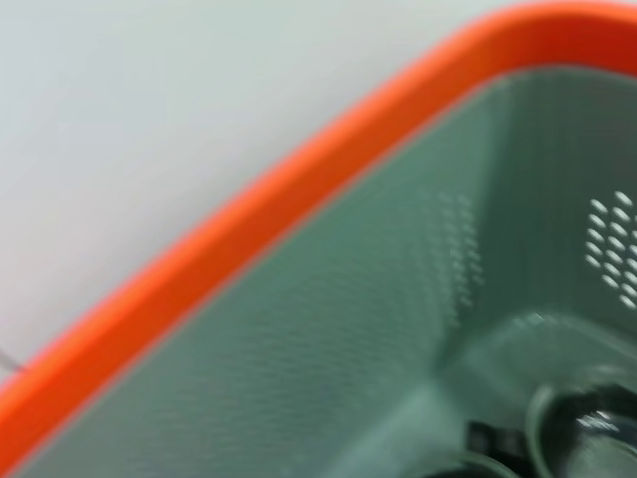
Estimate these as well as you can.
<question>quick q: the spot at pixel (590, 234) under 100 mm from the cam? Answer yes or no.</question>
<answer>No</answer>
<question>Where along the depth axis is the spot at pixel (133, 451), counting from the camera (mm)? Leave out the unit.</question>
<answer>238</answer>
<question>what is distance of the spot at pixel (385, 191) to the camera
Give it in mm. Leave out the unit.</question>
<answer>254</answer>
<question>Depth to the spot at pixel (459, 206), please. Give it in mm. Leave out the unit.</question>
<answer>290</answer>
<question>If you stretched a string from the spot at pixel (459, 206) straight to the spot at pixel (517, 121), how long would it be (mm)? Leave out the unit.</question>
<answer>46</answer>
